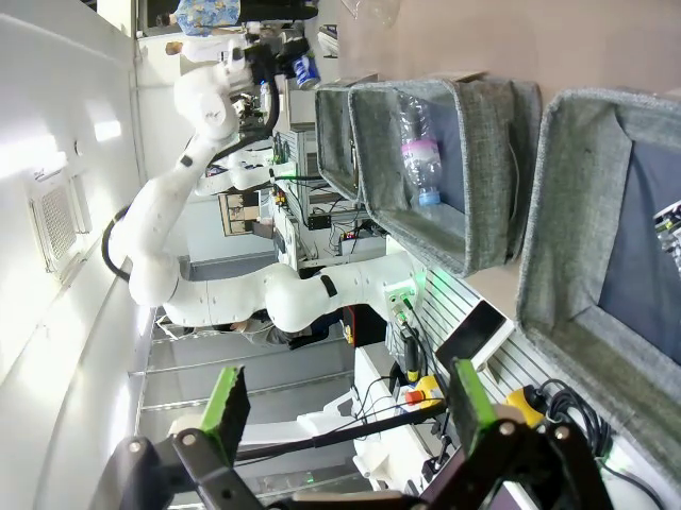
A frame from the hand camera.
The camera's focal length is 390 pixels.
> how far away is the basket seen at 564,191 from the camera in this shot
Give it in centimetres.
approximately 29.2 centimetres
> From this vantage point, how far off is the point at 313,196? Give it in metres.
approximately 2.364 metres
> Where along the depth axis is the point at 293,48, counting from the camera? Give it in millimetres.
approximately 741 millimetres
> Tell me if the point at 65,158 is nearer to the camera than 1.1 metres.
no
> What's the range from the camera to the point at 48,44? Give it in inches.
approximately 82.2 inches
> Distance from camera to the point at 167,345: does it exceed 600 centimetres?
no
